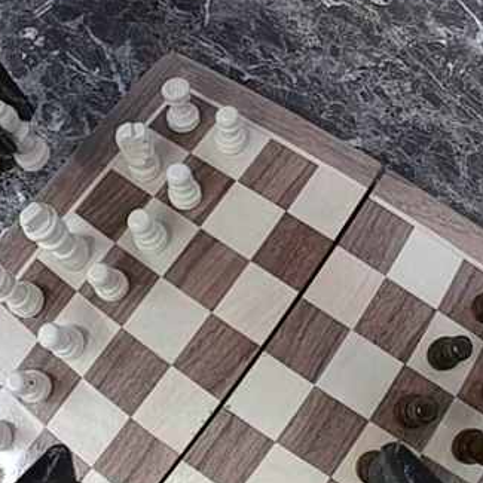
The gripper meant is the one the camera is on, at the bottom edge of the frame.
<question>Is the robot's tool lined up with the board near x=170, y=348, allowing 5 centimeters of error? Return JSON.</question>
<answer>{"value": false}</answer>
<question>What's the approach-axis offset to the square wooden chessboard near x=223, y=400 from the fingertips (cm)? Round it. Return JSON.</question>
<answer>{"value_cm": 10}</answer>
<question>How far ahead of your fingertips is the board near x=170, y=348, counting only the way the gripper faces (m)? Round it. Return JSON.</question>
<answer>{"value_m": 0.12}</answer>
